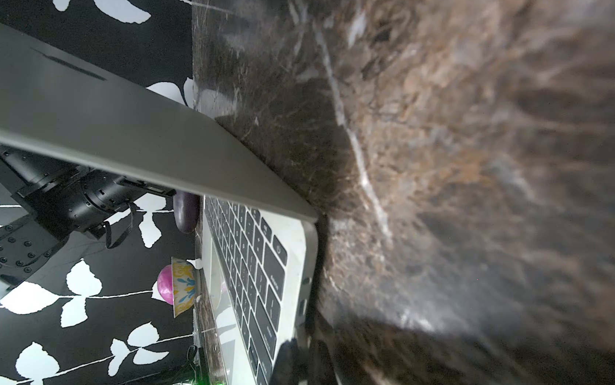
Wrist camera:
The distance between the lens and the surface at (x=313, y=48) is 105 millimeters.
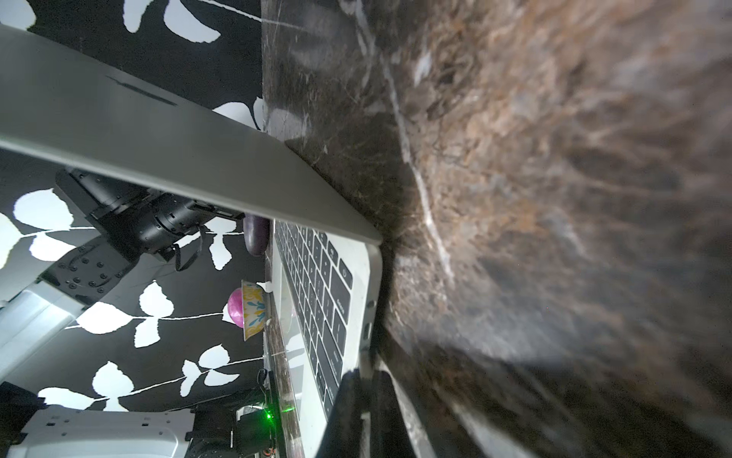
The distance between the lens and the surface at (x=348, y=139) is 137 millimeters.
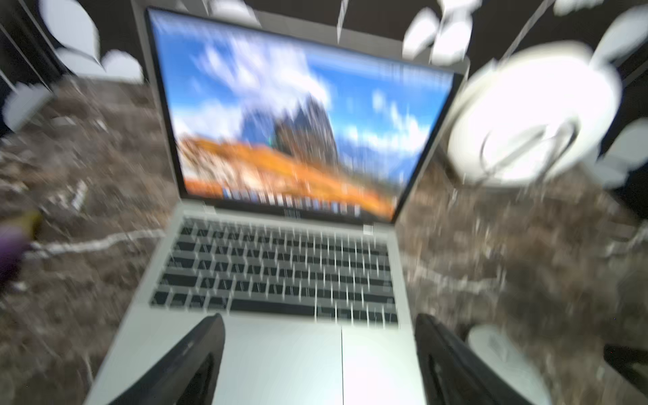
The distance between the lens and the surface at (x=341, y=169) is 297 millimeters.
